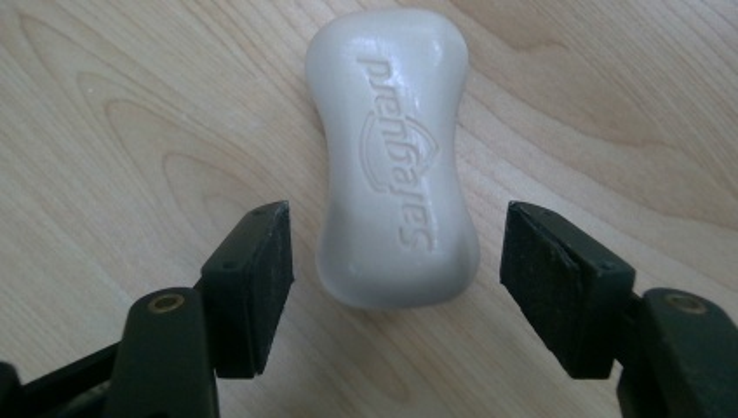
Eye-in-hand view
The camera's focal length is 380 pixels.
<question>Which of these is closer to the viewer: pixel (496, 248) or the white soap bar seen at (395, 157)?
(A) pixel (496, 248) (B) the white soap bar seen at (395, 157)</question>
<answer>(B)</answer>
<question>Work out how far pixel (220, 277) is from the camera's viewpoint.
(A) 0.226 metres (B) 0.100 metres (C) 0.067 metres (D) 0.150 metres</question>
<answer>(C)</answer>
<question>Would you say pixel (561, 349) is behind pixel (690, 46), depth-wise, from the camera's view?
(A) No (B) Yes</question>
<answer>(A)</answer>
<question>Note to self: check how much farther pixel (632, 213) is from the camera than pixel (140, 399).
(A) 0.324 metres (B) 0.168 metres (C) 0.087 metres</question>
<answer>(C)</answer>
